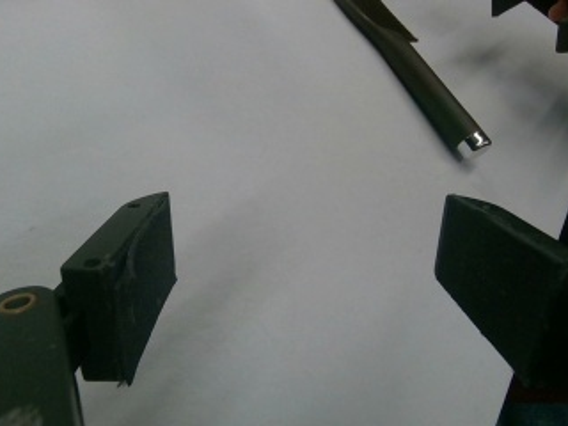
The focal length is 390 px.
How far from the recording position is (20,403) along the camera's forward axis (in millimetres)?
44

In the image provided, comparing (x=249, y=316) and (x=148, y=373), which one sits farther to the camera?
(x=249, y=316)

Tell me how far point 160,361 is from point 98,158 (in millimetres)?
88

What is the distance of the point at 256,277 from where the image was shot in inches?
6.38

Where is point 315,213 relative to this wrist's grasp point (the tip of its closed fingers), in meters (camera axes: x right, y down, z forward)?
(0.010, -0.002, 0.080)

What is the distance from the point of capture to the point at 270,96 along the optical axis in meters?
0.223

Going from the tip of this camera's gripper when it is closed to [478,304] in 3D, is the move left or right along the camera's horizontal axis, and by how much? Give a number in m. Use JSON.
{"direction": "right", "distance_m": 0.039}

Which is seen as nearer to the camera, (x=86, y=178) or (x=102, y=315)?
(x=102, y=315)

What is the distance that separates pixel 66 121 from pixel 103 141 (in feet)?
0.059

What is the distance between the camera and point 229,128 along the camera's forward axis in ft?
0.650

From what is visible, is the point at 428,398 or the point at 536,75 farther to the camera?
the point at 536,75

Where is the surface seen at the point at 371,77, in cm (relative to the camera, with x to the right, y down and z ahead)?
(6.1, -9.6, 27.4)

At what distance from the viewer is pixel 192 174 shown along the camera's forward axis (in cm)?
17.5

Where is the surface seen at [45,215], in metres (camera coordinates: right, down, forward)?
(-0.090, 0.001, 0.141)

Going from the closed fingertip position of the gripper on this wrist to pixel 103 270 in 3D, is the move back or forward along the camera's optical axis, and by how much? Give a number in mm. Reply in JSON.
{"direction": "back", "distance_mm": 49}

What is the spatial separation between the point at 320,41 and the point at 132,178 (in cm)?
17.7

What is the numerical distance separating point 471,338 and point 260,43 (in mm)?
207

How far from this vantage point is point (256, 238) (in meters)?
0.172

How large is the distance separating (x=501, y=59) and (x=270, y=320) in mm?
353

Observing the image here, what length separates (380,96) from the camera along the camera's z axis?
0.868 feet

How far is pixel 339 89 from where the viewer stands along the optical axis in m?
0.251

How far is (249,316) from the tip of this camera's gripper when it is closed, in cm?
5.9

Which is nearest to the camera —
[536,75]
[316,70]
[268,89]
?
[268,89]

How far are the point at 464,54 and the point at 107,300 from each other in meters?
0.374

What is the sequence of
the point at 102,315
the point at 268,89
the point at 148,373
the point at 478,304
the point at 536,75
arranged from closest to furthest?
the point at 102,315, the point at 478,304, the point at 148,373, the point at 268,89, the point at 536,75

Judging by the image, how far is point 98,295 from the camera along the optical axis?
2.52 inches

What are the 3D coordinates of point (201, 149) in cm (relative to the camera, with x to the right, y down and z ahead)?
(-4.0, -3.0, 18.4)
